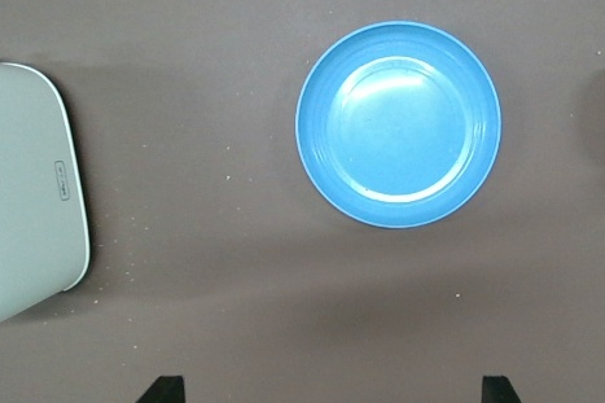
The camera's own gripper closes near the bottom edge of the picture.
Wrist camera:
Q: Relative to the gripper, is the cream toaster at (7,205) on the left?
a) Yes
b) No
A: a
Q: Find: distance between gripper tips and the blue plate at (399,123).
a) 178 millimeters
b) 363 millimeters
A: b
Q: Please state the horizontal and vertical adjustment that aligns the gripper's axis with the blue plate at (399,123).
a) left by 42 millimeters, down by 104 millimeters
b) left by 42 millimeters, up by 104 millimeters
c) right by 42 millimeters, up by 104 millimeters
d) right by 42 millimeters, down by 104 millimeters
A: c
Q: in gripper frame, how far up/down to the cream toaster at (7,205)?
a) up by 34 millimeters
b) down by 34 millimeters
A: a
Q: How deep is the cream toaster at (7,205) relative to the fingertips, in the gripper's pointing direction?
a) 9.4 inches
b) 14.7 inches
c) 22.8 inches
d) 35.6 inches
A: a
